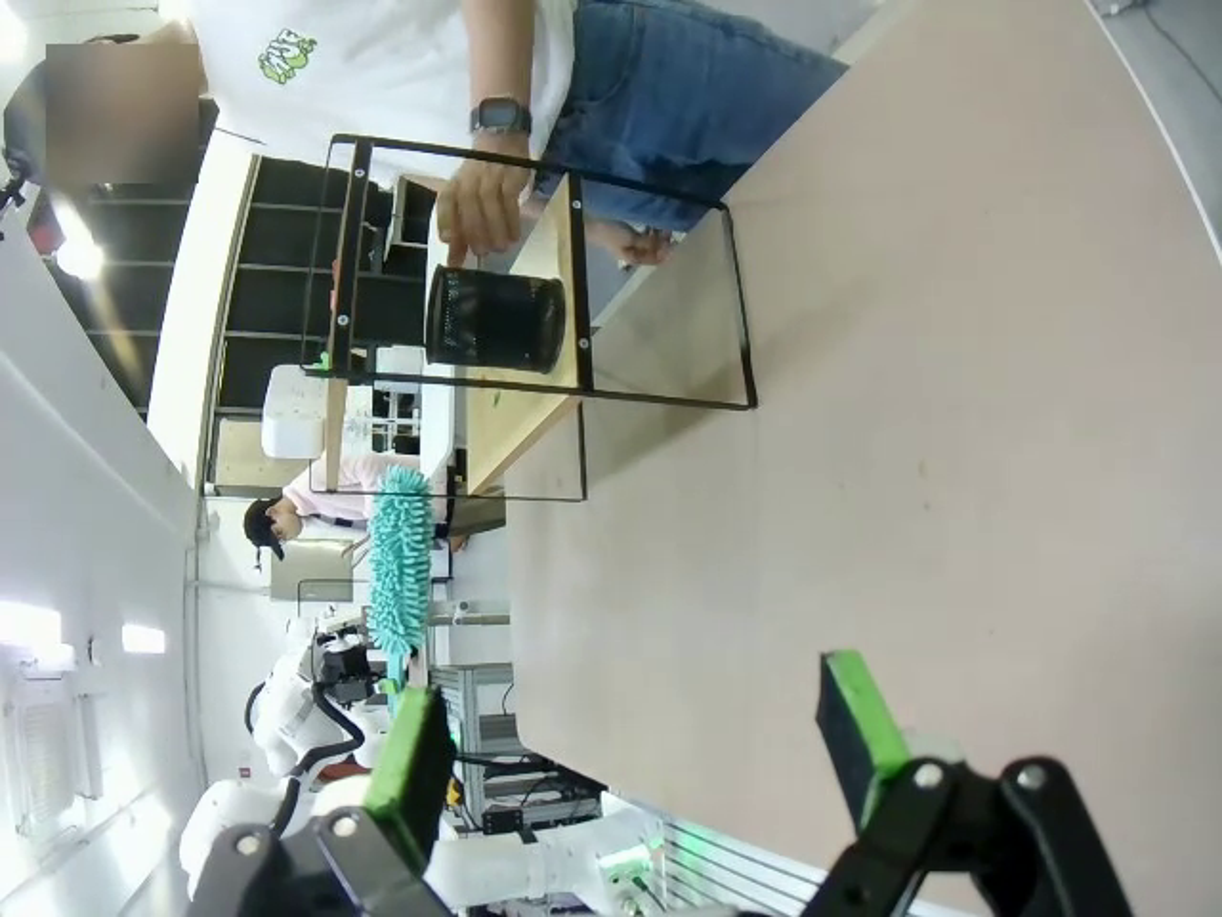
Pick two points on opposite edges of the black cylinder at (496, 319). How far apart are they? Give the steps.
True span ≈ 7.7 cm
Endpoints: (491, 367), (501, 275)
Apparent span = √((501 − 491)² + (367 − 275)²) = 93 px
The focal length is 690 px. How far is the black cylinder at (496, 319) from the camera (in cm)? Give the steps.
Depth = focal length × true span ÷ apparent span = 690 × 7.7 ÷ 93 = 57.1 cm
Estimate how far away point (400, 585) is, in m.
0.944
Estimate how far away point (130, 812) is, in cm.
303.5
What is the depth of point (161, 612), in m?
4.231
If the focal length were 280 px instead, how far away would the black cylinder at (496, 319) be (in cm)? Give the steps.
Depth = focal length × true span ÷ apparent span = 280 × 7.7 ÷ 93 = 23.2 cm
